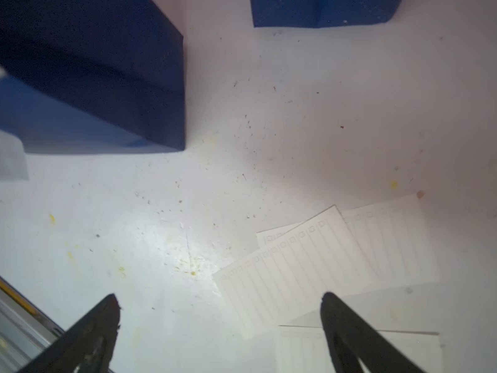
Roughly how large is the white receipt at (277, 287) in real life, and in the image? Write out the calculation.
Actual size ~ 13.9 cm
Opposite edges: (233, 312), (357, 244)
Apparent size = sqrt((357 - 233)**2 + (312 - 244)**2) = 141 px
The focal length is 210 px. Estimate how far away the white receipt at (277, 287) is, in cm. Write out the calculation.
Depth = focal length * actual size / apparent size = 210 * 13.9 / 141 = 20.7 cm
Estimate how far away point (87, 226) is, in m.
0.268
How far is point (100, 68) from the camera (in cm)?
12.6
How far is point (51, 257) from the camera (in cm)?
28.4
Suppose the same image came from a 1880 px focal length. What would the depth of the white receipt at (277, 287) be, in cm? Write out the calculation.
Depth = focal length * actual size / apparent size = 1880 * 13.9 / 141 = 185.3 cm
